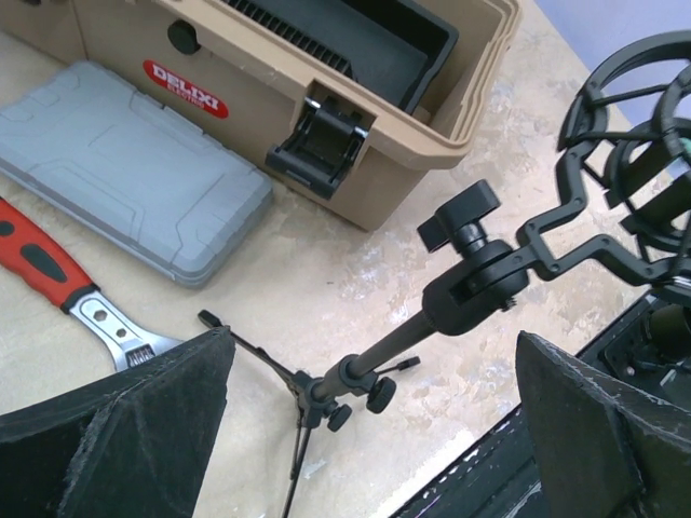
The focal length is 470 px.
Would rotating the camera to the left push the grey case at pixel (98, 148) further from the centre of view?
1. yes 2. no

2

In a left-to-right scan of the image, is the grey case at pixel (98, 148) met after or before the midpoint?
1. after 2. before

2

